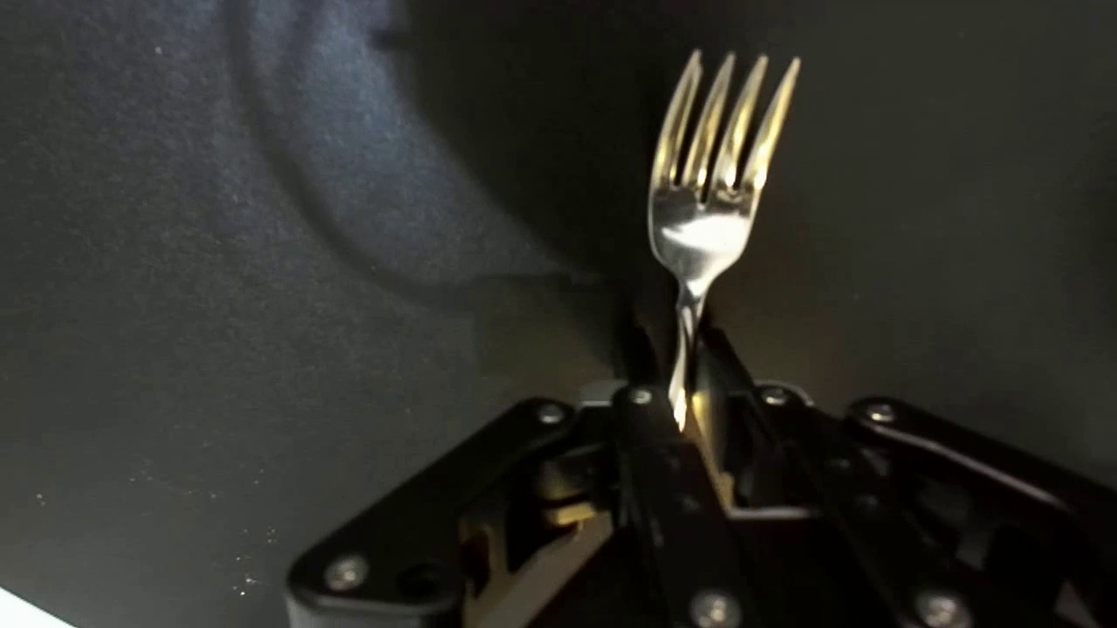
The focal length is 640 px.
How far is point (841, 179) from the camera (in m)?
0.154
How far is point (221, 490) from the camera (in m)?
0.196
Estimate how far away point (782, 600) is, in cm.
8.0
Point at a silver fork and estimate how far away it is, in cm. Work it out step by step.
Pixel: (703, 199)
Opposite edges: (648, 215), (745, 245)
Size in the image = √((745 - 648)² + (245 - 215)²) = 102 px
Real size ≈ 2.3 cm
Depth = focal length × real size / size in the image = 640 × 2.3 / 102 = 14.4 cm
